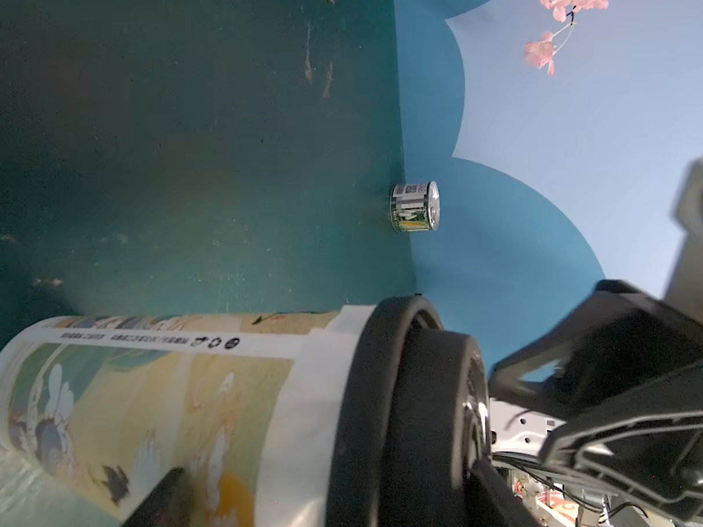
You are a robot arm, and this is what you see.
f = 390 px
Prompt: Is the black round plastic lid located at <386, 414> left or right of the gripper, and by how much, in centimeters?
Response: 1.2 right

